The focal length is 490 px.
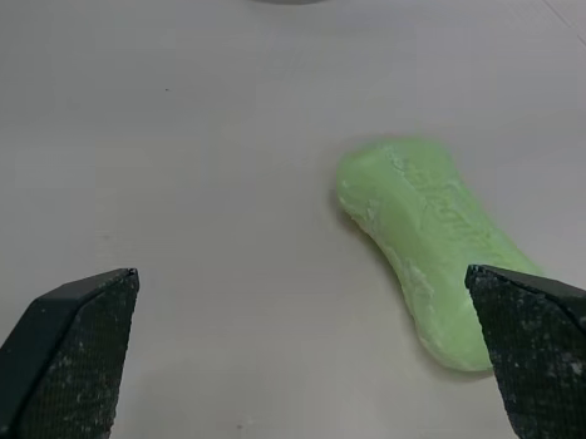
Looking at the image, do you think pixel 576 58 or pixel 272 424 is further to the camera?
pixel 576 58

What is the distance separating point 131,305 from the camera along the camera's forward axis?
98mm

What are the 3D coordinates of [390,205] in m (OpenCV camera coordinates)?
(0.034, -0.005, 0.178)

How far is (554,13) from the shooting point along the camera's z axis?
12.52 inches

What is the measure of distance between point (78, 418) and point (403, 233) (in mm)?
127

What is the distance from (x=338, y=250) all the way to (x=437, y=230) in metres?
0.035

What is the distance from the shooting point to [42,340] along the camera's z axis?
6.3cm

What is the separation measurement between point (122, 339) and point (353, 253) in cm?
10.9

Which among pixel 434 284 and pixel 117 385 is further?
pixel 434 284

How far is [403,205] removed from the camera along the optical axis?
17.7 centimetres

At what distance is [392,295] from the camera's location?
17.2 centimetres

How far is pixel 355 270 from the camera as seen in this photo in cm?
17.8

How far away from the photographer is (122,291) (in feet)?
0.303

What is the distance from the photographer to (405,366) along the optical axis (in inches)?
6.01

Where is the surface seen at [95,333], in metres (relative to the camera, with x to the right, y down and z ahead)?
(-0.031, 0.018, 0.075)

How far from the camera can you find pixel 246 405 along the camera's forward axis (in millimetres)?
135

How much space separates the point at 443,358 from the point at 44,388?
11.7 cm

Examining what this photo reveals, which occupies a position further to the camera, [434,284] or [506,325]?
[434,284]

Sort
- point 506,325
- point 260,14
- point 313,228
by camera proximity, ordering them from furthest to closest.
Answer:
point 260,14 → point 313,228 → point 506,325

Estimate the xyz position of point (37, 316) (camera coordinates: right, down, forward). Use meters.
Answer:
(-0.037, 0.014, 0.067)

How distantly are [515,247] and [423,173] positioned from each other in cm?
4.2

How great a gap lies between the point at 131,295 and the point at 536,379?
7.5cm

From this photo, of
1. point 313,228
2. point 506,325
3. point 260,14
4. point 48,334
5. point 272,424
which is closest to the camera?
point 48,334
